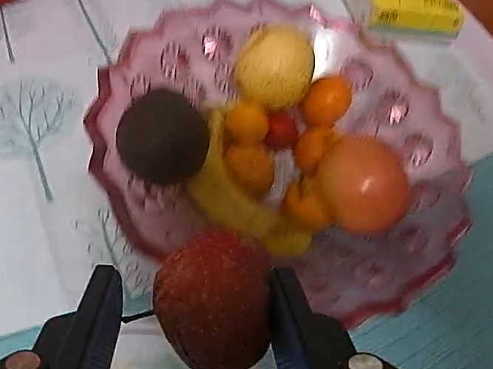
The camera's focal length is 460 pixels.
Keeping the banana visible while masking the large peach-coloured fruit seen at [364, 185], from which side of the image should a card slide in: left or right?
right
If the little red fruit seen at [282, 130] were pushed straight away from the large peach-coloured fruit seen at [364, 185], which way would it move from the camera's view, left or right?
left
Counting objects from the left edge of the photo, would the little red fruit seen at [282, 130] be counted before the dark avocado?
no
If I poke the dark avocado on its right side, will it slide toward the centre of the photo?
no
